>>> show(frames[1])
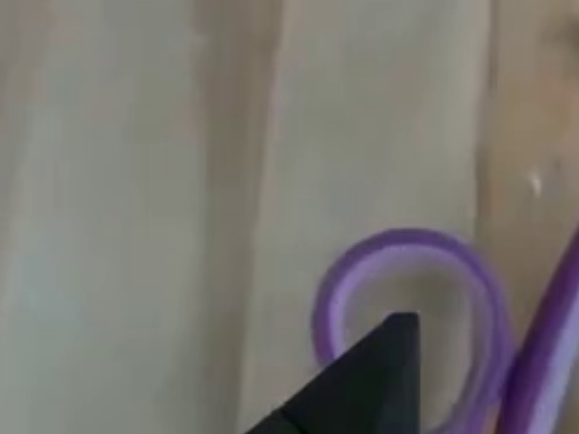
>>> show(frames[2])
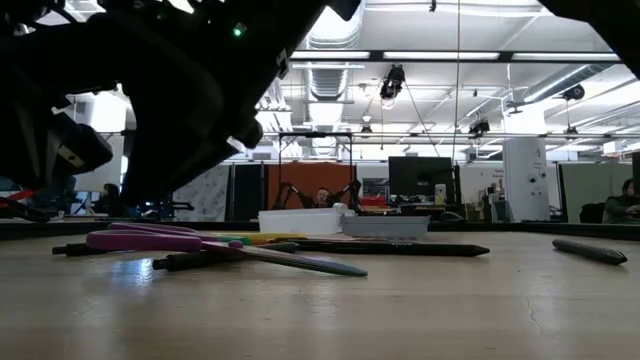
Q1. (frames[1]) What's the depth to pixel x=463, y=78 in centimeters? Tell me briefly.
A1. Roughly 17.2 cm.

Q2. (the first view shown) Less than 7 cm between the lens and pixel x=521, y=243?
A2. no

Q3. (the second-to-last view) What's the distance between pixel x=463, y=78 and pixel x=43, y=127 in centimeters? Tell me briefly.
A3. About 9.2 cm.

